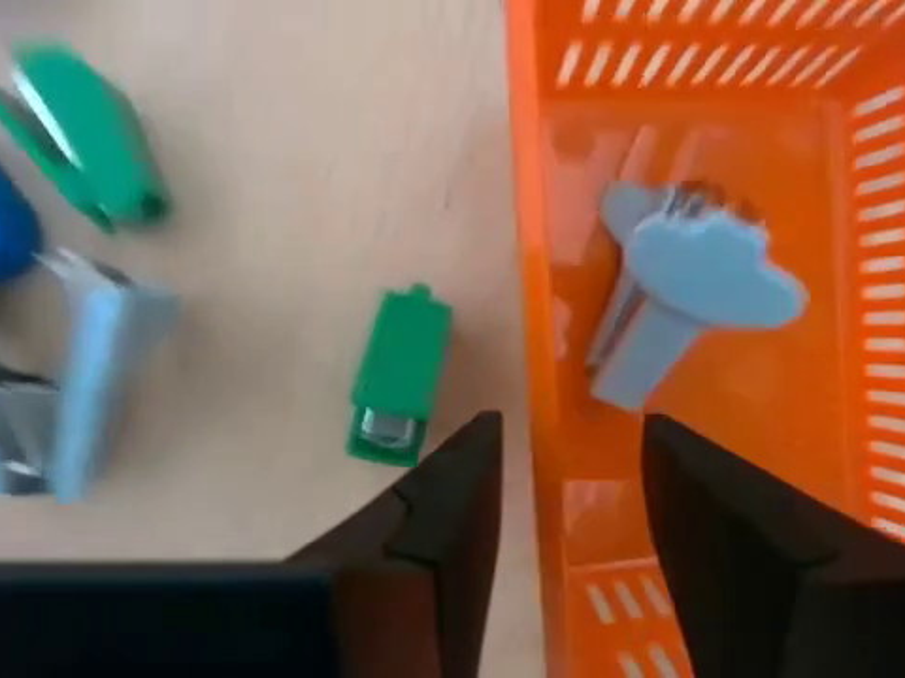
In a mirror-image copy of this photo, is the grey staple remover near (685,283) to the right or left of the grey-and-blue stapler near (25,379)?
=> left
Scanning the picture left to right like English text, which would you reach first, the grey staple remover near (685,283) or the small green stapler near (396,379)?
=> the small green stapler
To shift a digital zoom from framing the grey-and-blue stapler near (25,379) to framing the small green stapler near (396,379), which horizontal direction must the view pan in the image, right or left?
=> right
